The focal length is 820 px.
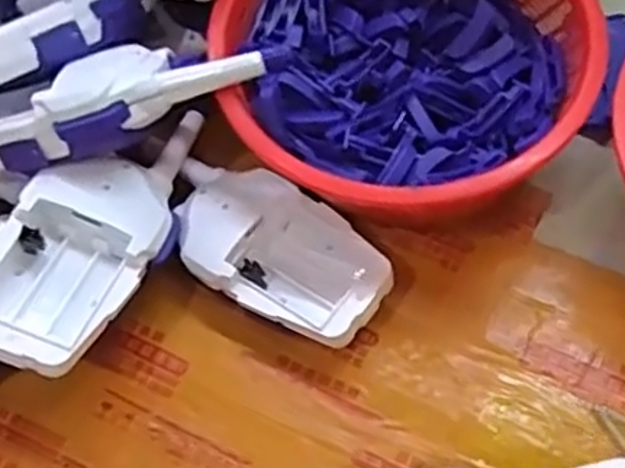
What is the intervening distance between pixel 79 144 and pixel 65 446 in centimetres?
13.9

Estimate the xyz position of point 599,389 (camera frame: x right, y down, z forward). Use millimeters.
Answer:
(138, 74, 375)

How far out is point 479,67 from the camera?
1.381 ft

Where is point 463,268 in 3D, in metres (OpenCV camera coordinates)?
(0.080, 0.018, 0.418)

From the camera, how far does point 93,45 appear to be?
1.348ft

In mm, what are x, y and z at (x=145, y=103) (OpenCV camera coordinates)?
(-72, -58, 384)

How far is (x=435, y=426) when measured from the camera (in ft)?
1.238

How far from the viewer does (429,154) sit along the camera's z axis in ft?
1.251

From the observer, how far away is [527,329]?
396 millimetres

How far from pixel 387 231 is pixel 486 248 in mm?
53

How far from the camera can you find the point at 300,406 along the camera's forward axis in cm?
39.3

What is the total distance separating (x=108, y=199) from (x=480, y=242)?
0.185 meters

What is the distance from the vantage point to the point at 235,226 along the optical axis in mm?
404

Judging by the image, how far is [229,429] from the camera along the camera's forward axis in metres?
0.392

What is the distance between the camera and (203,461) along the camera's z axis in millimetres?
384
